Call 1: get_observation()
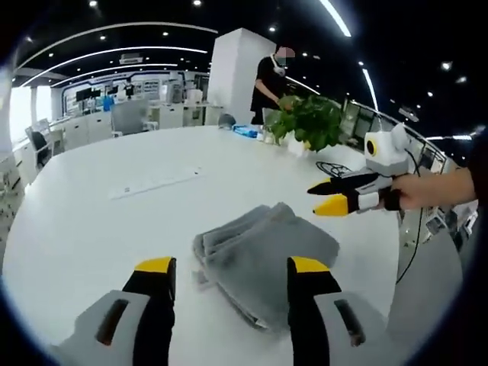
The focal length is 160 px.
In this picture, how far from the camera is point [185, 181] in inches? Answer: 16 in from the camera.
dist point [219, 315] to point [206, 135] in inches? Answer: That's roughly 32 in.
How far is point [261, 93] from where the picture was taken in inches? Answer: 57 in or so.
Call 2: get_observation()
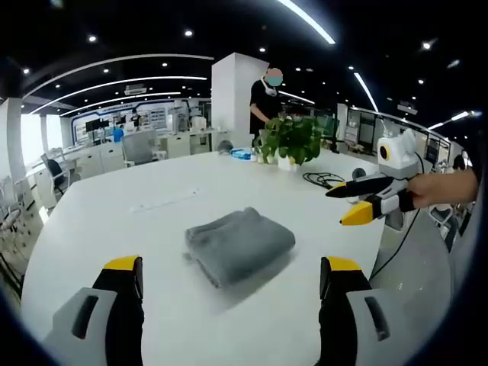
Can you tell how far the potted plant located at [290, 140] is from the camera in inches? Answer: Looks like 29 in.
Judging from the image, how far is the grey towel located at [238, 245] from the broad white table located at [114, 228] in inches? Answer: Estimated: 14 in.
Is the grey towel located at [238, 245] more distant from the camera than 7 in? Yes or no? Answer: Yes.
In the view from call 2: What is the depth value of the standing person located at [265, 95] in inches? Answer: Its depth is about 60 in.
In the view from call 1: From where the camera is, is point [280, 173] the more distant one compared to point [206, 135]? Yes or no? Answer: No.
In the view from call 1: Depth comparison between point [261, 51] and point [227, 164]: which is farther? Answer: My answer is point [261, 51].
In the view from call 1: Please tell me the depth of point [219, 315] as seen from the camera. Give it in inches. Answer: Estimated at 6 in.
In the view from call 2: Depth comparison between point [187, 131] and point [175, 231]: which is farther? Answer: Point [187, 131] sits farther back.
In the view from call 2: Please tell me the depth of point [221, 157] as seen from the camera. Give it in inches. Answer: Point [221, 157] sits about 43 in away.
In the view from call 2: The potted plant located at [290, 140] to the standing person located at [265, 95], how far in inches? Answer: About 43 in, straight-line.
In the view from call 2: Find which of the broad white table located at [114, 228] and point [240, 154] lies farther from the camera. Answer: Point [240, 154] is further.
